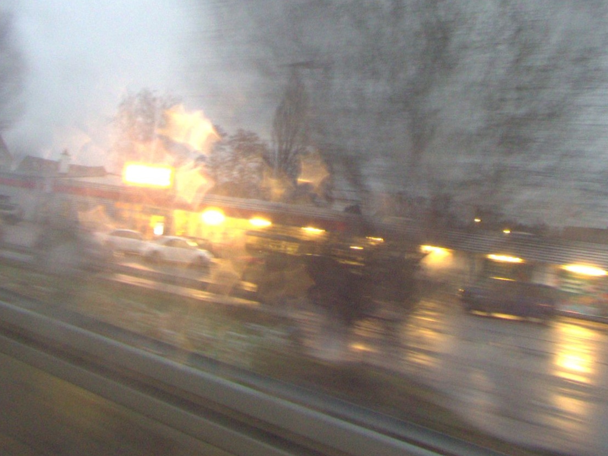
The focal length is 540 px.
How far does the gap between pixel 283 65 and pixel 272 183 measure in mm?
1183

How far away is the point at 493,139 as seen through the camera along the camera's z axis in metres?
5.26

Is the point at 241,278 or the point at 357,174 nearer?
the point at 357,174

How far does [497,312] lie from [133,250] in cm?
2962

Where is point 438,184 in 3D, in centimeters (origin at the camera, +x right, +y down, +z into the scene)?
(129, -40, 515)

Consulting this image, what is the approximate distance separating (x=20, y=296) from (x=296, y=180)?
1386cm

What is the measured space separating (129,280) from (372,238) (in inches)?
616

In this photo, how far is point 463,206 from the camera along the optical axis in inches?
204

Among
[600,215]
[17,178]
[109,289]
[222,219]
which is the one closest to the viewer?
[600,215]

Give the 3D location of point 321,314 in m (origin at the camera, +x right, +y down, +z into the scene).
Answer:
(0.29, 1.33, 8.69)

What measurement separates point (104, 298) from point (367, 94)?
51.9 feet

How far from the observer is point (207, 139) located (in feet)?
16.8

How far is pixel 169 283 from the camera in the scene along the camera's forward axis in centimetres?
1881

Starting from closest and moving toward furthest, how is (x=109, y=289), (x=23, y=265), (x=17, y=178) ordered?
1. (x=109, y=289)
2. (x=23, y=265)
3. (x=17, y=178)

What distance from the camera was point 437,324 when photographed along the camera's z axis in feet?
18.9

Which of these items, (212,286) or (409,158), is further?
(212,286)

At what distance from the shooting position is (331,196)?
4979 millimetres

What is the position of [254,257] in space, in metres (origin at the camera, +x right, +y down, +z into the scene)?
(-0.82, 0.46, 8.99)

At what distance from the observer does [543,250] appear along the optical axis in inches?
206

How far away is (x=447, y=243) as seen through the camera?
546 cm

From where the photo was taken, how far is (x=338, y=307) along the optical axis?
32.6 ft

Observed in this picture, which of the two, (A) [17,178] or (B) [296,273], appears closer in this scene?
(B) [296,273]

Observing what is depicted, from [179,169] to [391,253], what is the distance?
140 feet
